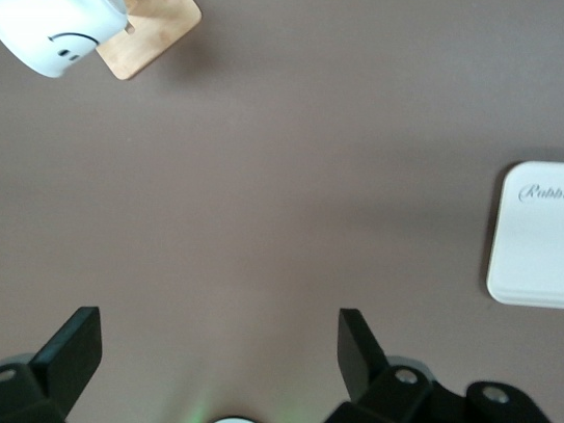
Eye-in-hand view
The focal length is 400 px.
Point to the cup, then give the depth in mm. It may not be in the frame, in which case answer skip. (44, 10), 300 mm
